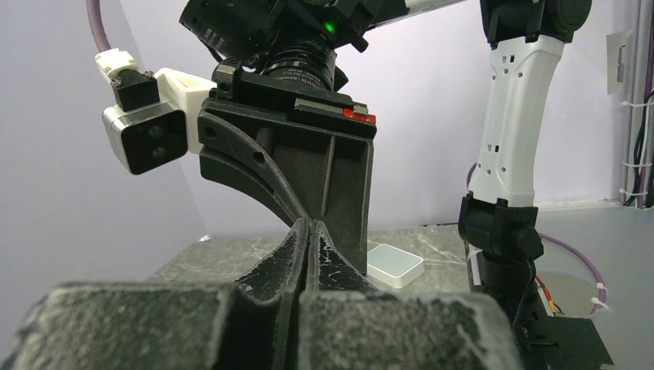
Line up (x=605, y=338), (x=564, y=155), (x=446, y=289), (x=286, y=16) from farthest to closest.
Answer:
(x=564, y=155), (x=446, y=289), (x=605, y=338), (x=286, y=16)

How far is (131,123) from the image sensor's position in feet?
0.628

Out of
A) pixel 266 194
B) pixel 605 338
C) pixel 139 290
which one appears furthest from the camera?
pixel 605 338

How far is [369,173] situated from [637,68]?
638 mm

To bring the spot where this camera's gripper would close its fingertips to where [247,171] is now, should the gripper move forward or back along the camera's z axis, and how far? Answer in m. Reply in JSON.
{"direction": "forward", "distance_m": 0.046}

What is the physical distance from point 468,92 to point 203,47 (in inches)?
23.74

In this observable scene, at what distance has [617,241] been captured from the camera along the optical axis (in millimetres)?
520

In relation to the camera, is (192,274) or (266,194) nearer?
(266,194)

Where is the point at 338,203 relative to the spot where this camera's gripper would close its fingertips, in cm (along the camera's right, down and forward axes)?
(1.3, -0.8, 3.1)

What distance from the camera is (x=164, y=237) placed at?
846 mm

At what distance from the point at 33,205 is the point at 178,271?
310 mm

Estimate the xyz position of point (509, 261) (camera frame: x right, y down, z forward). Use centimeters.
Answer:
(23.1, 9.4, 41.6)

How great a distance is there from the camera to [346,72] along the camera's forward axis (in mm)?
702

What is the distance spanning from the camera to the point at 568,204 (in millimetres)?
655

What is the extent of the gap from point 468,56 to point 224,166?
591 mm

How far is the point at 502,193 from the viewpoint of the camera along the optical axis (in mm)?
392

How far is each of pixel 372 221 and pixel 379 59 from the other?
1.211ft

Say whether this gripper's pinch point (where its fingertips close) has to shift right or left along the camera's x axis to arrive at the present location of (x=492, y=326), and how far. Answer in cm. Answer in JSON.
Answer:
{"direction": "right", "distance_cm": 2.2}

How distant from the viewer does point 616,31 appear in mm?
556

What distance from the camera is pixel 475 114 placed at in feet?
2.167

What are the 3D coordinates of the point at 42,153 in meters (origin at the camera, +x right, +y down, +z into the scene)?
(-0.526, -0.063, 0.611)

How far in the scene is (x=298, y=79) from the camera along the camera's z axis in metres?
0.218

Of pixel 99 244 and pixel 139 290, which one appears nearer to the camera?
pixel 139 290

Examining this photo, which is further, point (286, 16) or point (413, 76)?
point (413, 76)

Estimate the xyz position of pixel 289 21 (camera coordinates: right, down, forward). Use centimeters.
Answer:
(-2.8, -12.7, 25.5)

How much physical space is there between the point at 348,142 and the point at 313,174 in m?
0.028

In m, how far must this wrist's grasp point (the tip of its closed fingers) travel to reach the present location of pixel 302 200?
0.031
